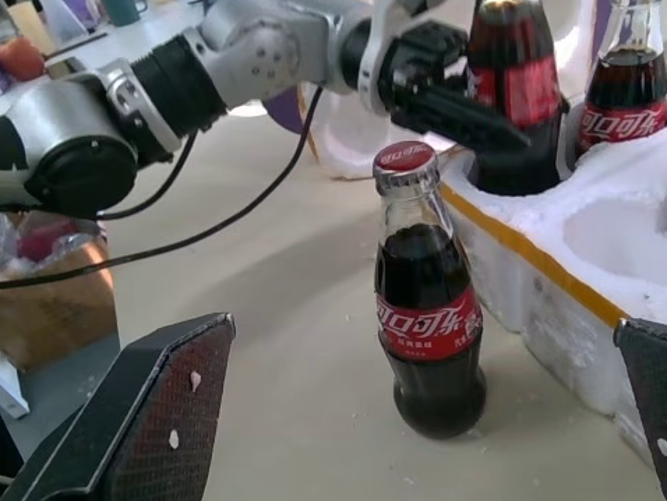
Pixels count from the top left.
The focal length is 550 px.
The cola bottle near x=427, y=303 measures 0.047 m across.
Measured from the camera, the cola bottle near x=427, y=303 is 0.261 m away.
